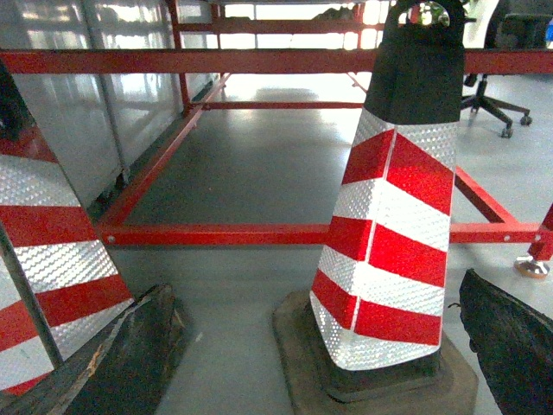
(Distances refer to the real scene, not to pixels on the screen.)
[request] How distant is point (448,189) from point (537,295)?
[reply] 62.6 cm
[request] Find the depth of point (102,37).
[reply] 114.4 cm
[request] Tell me which of point (399,330) and point (448,189) is more distant from the lens.
[reply] point (399,330)
[request] So how far is point (399,330) from point (134,36)?
[reply] 146.4 cm
[request] What distance separates point (537,295) from the camera?
[reply] 89.5 cm
[request] Say whether point (134,36) is located less than 60 cm from the camera that shot this. (yes/no)
[reply] no
